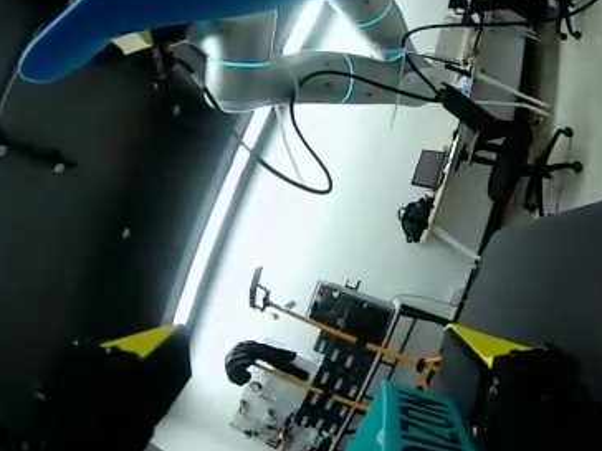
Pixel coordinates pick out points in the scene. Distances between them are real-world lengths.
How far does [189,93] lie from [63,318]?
8.197ft

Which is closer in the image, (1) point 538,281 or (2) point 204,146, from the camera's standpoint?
(1) point 538,281

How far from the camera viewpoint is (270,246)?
11.183 ft

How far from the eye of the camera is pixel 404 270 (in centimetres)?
308.0

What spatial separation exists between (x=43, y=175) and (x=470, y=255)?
11.520 ft

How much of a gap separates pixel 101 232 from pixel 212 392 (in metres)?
2.074

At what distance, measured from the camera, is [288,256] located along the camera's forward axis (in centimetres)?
335.2

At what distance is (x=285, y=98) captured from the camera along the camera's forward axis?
0.525 metres

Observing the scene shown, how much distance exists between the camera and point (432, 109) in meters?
3.076

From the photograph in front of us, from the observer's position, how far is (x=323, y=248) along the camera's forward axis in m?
3.271

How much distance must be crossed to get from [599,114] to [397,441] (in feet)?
6.921

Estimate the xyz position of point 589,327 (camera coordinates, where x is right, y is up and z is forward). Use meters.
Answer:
(0.321, -0.121, 0.278)

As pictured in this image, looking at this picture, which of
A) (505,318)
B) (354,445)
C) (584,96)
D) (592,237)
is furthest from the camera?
(584,96)

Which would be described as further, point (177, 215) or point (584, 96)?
point (177, 215)

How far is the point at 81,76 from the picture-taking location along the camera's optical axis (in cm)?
207.6

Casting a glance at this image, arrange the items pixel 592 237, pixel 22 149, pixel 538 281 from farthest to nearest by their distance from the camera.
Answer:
pixel 22 149
pixel 538 281
pixel 592 237

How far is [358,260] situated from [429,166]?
107.3 centimetres

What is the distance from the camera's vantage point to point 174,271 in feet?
11.153

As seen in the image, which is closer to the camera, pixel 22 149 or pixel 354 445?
pixel 354 445

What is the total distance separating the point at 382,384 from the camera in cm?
61.4

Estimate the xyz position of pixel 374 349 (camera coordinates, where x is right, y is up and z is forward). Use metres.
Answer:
(0.519, -0.888, 2.343)

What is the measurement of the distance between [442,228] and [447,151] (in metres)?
0.674

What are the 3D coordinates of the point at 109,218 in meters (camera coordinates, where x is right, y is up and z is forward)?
(-1.787, 0.044, 2.918)
